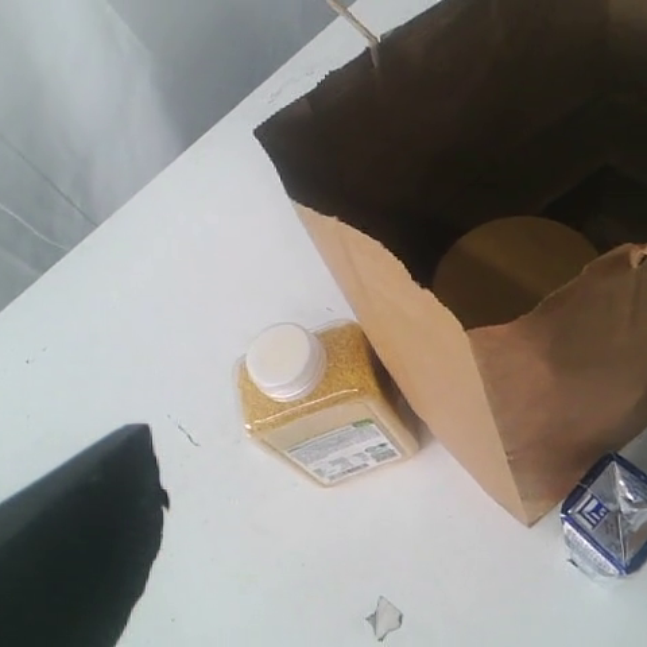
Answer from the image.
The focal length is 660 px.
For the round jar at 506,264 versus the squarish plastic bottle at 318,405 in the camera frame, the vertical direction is up.
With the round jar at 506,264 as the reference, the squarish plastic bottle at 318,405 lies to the left in the picture.
